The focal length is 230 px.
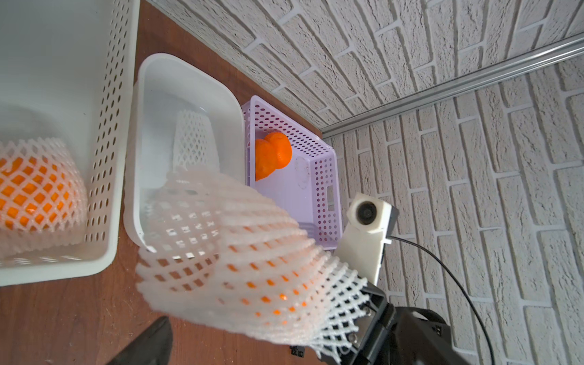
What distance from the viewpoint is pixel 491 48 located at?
53.2cm

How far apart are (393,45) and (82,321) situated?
665 millimetres

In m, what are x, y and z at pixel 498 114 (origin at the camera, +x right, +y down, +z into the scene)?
(0.500, -0.154, 0.573)

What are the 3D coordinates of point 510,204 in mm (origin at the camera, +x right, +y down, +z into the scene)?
(501, 48, 536)

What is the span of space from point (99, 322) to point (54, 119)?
0.214 metres

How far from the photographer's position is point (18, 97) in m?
0.225

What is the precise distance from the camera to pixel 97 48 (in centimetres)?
29.0

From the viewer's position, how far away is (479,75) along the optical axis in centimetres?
58.7

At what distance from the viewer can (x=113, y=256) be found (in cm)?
19.9

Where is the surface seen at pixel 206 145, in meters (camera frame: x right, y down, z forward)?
(-0.147, -0.058, 0.394)

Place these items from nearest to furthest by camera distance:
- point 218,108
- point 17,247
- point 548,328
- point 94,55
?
point 17,247 → point 94,55 → point 218,108 → point 548,328

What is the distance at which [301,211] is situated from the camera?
61.3 centimetres

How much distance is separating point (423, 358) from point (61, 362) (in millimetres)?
326

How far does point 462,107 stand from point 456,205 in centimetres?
24.2

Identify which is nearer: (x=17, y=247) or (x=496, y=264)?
(x=17, y=247)

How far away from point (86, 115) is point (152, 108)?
78 mm

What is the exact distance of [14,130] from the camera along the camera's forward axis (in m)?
0.218

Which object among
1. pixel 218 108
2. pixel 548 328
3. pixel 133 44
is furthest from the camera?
pixel 548 328

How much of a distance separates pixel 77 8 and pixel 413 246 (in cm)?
78.8

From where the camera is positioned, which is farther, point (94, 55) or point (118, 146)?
point (94, 55)

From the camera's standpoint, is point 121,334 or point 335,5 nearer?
point 121,334

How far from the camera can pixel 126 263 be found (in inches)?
10.78

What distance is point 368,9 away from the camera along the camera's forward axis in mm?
428
